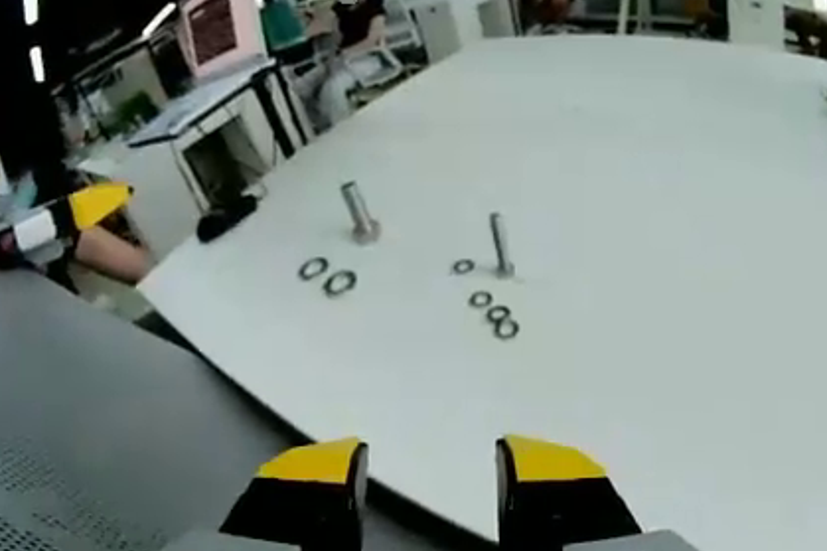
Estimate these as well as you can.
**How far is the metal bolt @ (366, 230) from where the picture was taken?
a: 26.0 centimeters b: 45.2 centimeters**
b: 45.2 centimeters

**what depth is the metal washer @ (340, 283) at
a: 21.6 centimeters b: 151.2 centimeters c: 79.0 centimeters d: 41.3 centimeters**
d: 41.3 centimeters

